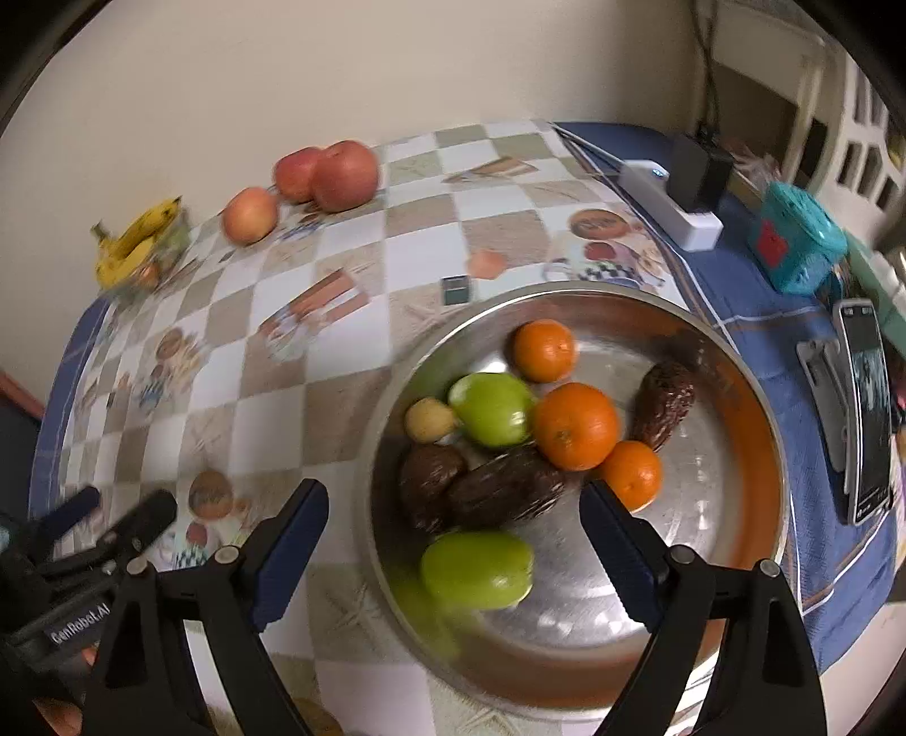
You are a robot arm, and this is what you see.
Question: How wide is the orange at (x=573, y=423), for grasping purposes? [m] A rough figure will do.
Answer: ~0.04m

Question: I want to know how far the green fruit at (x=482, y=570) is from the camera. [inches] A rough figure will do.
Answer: ~5in

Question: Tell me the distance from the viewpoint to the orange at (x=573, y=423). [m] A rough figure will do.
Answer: ~0.14m

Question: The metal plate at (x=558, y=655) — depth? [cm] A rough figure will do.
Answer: ~13cm

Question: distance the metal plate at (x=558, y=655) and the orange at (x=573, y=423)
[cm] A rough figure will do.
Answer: ~12cm

